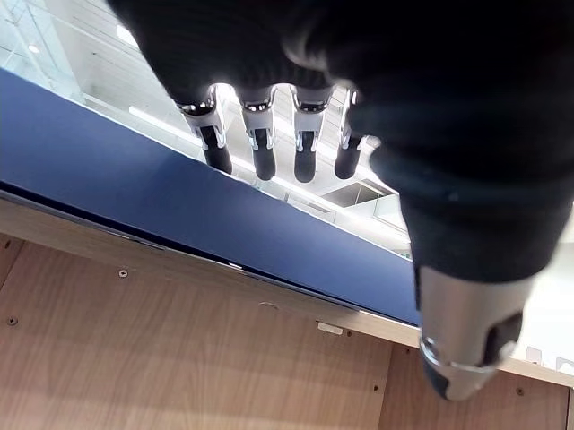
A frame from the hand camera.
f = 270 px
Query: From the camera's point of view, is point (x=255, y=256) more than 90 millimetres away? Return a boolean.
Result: True
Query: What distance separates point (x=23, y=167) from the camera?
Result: 95 millimetres.
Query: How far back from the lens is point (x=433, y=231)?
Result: 52 millimetres.
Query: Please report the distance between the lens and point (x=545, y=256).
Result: 50 millimetres.
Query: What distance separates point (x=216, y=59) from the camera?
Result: 63 millimetres.
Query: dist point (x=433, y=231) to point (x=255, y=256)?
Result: 89 millimetres.
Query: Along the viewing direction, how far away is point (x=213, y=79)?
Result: 70 millimetres.
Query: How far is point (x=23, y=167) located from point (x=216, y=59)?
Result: 86 millimetres.
